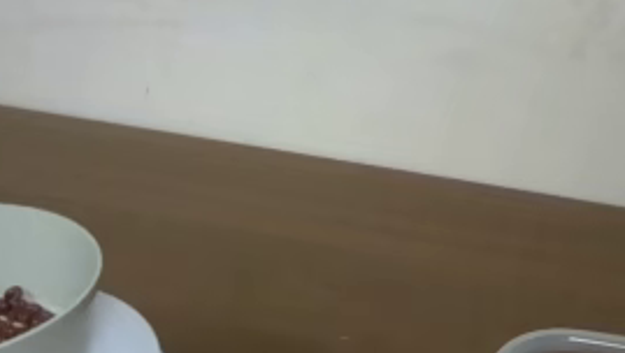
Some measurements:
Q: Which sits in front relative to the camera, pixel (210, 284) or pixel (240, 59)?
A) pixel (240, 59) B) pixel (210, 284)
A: B
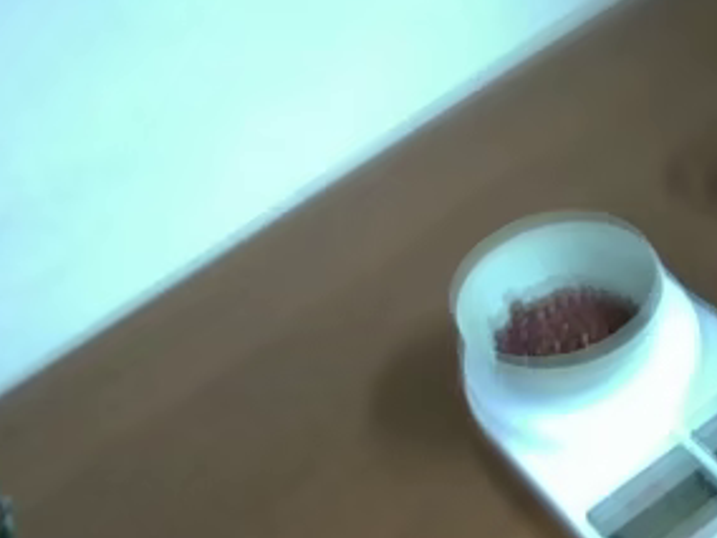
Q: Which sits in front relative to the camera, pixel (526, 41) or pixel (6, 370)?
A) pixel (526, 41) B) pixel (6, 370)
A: B
